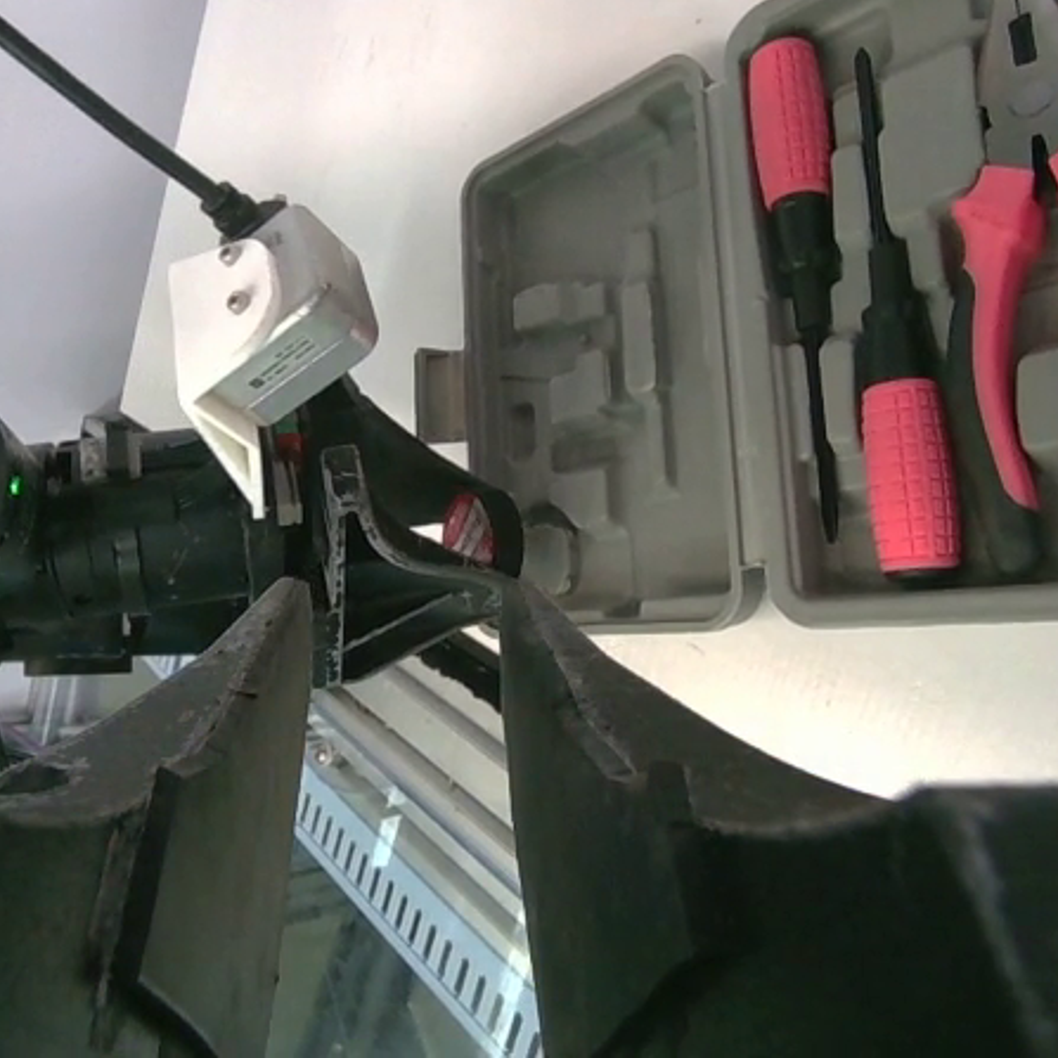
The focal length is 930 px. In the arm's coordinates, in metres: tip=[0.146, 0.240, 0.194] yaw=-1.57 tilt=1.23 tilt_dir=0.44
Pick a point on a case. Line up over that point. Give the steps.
Case: at (635, 372)
Where the gripper would land: (861, 598)
Offset right in the picture ≈ -0.081 m
Offset up in the picture ≈ 0.082 m
Picture right, in the arm's axes = (cos(yaw), sin(yaw)) = (cos(-1.57), sin(-1.57)) = (0.001, -1.000)
Picture up, in the arm's axes = (-sin(yaw), cos(yaw)) = (1.000, 0.001)
Move = offset right × picture right + offset up × picture up = -0.081 × (0.001, -1.000) + 0.082 × (1.000, 0.001) = (0.082, 0.081) m
New position = tip + move = (0.146, 0.240) + (0.082, 0.081) = (0.228, 0.321) m
Distance to move = √(0.082² + 0.081²) = 0.115 m
Lined up to begin with (within 0.02 m)? 0.115 ≥ 0.02, so no
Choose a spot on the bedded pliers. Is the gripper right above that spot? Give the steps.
Bedded pliers: at (1047, 140)
Where the gripper would land: (861, 598)
Offset right in the picture ≈ 0.051 m
Offset up in the picture ≈ 0.118 m
Picture right, in the arm's axes = (cos(yaw), sin(yaw)) = (cos(-1.57), sin(-1.57)) = (0.001, -1.000)
Picture up, in the arm's axes = (-sin(yaw), cos(yaw)) = (1.000, 0.001)
Move = offset right × picture right + offset up × picture up = 0.051 × (0.001, -1.000) + 0.118 × (1.000, 0.001) = (0.118, -0.051) m
New position = tip + move = (0.146, 0.240) + (0.118, -0.051) = (0.264, 0.189) m
Distance to move = √(0.118² + (-0.051)²) = 0.129 m
Lined up (within 0.02 m)? 0.129 ≥ 0.02, so no
